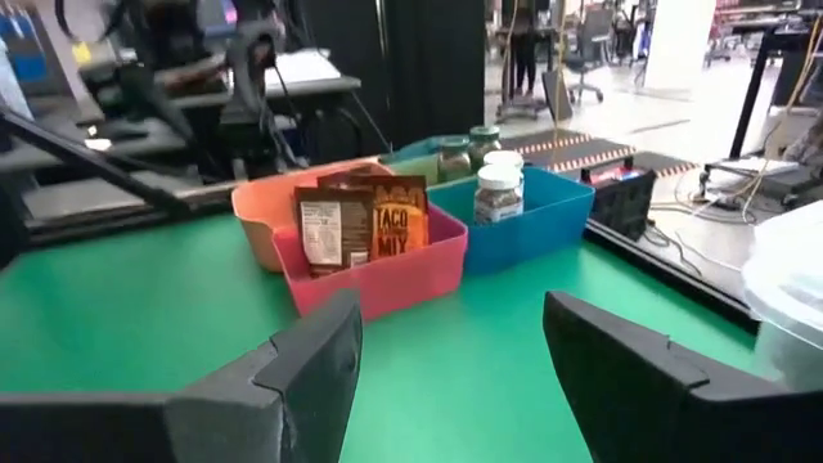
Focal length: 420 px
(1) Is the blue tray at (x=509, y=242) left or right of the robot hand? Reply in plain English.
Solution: Should be right.
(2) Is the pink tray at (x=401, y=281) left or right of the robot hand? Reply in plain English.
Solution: Should be left.
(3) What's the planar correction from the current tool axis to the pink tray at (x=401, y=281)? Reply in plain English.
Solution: It's 2.7cm left and 12.8cm down in the gripper's frame.
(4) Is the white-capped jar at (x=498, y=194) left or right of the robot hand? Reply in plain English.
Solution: Should be right.
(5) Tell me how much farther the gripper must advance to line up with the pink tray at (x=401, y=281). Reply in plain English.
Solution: 26.7cm along the approach axis.
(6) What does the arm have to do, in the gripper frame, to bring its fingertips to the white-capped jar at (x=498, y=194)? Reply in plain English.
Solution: Go 7.3cm right, 6.0cm down and 33.3cm forward.
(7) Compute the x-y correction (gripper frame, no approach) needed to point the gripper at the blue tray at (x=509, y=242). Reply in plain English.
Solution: To center the blue tray at (x=509, y=242) on the tool axis, the gripper moves 9.0cm right and 11.5cm down.
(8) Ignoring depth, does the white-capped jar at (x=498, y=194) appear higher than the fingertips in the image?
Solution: Yes.
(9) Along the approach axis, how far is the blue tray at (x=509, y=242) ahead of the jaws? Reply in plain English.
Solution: 33.4cm along the approach axis.
